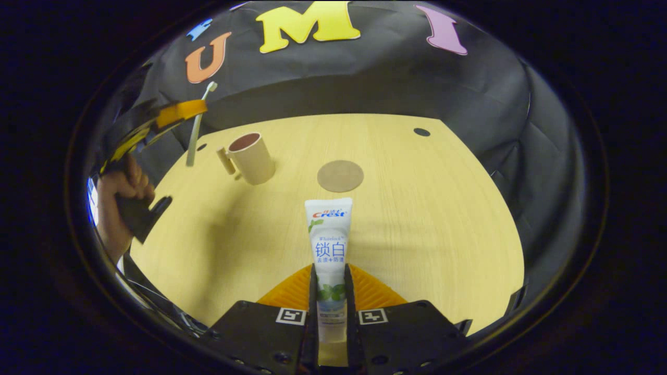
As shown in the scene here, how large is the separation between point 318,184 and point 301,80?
0.420 m

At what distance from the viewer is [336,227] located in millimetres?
142

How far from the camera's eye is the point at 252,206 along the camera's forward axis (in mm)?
273

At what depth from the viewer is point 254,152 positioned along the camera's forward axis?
26.1cm

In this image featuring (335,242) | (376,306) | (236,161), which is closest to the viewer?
(376,306)

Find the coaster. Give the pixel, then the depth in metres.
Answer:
(340,175), 0.307 metres

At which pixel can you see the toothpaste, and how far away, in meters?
[328, 245], 0.131 meters

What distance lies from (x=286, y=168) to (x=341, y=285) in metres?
0.282

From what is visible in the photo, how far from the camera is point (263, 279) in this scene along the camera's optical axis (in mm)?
186

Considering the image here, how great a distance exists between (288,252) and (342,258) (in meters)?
0.119

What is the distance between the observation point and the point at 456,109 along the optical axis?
0.412 m

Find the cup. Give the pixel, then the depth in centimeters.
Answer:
(252, 156), 26.4 centimeters

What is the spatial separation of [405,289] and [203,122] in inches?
36.14

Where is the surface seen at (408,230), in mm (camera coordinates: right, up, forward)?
(110, -64, 223)

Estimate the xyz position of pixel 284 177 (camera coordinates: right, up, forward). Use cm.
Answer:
(-9.7, 3.3, 31.6)

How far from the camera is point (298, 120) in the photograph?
50.3cm

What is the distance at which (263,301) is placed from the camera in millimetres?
74

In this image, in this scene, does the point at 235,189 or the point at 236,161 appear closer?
the point at 236,161

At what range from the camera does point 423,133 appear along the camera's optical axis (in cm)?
40.6

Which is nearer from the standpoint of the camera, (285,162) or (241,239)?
(241,239)

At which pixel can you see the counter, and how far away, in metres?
[427, 208], 0.246 metres
